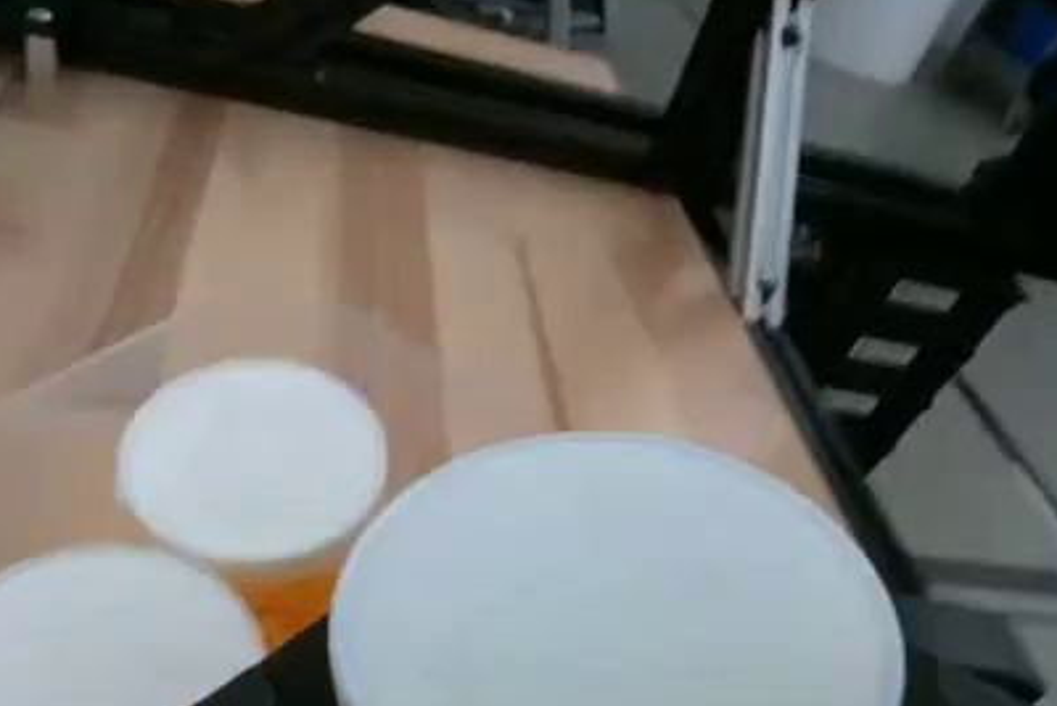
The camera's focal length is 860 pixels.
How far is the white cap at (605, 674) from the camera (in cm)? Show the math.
True size ≈ 4.4 cm
Opposite edges: (334, 674), (902, 674)
Size in the image = 902 - 334 = 568 px
Distance from the camera = focal length × true size / size in the image = 860 × 4.4 / 568 = 6.7 cm
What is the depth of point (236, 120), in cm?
39.2
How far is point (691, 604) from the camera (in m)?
0.070
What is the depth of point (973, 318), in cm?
53.0
